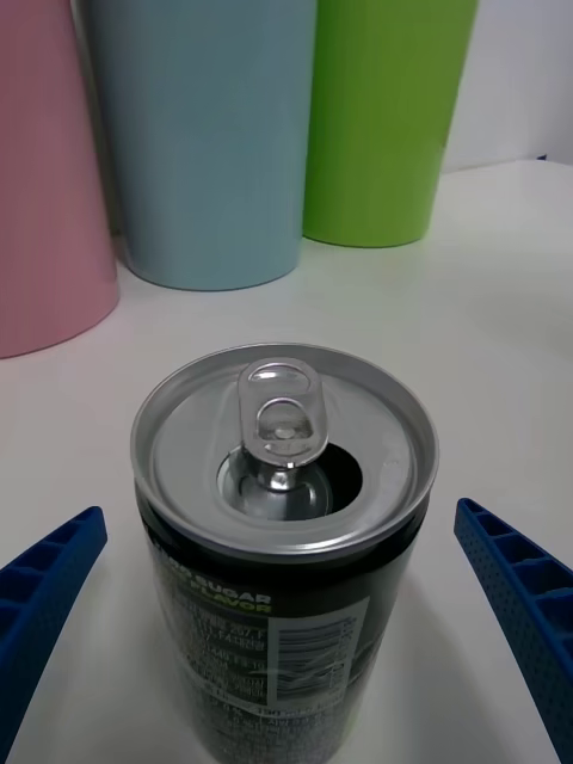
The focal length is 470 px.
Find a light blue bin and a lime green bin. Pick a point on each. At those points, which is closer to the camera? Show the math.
Light blue bin: pixel (208, 134), depth ≈ 29.2 cm
Lime green bin: pixel (384, 97), depth ≈ 36.2 cm
Depths: 29.2 < 36.2
Closer: light blue bin
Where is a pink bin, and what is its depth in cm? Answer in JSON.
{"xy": [56, 256], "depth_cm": 26.8}
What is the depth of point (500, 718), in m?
0.135
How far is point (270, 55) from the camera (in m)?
0.278
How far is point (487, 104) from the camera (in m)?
0.658
